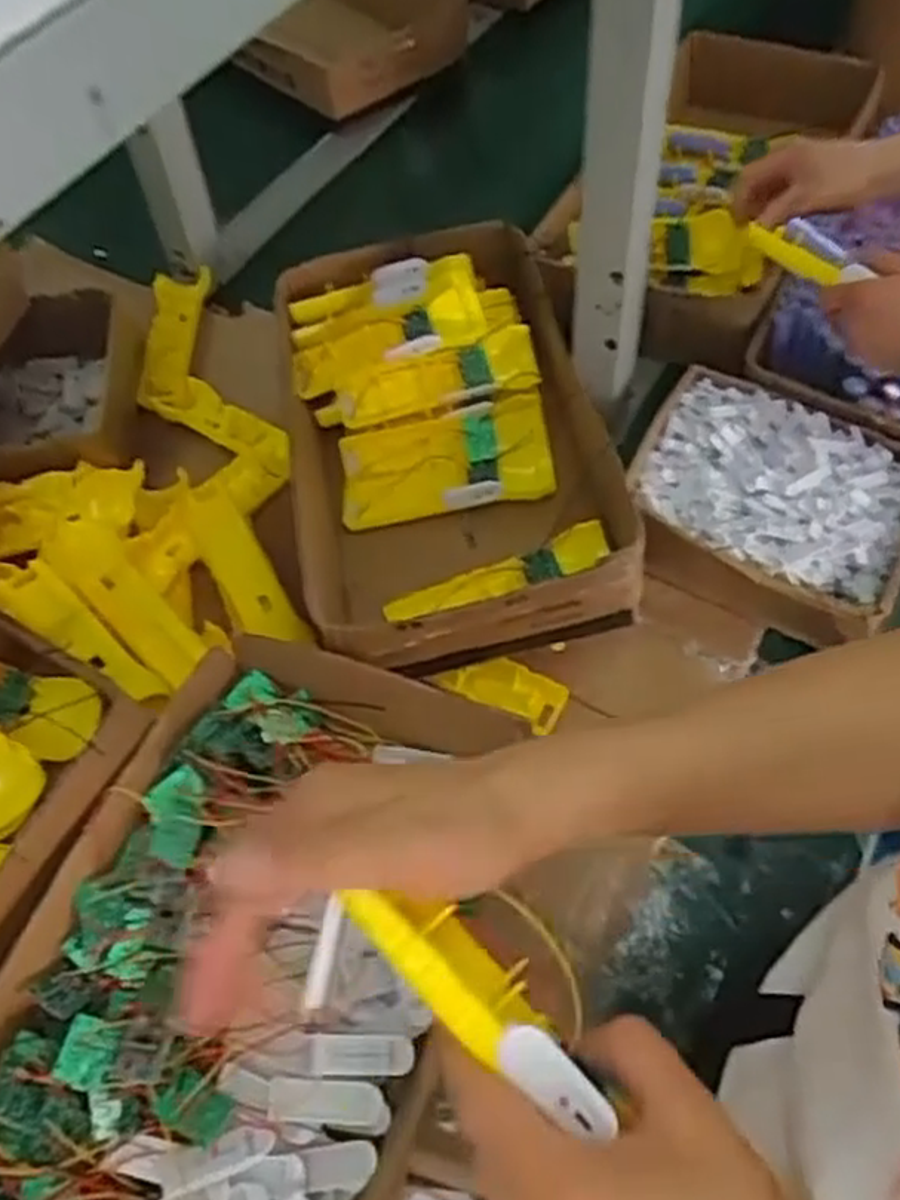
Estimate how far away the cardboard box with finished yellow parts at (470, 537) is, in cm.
78.3
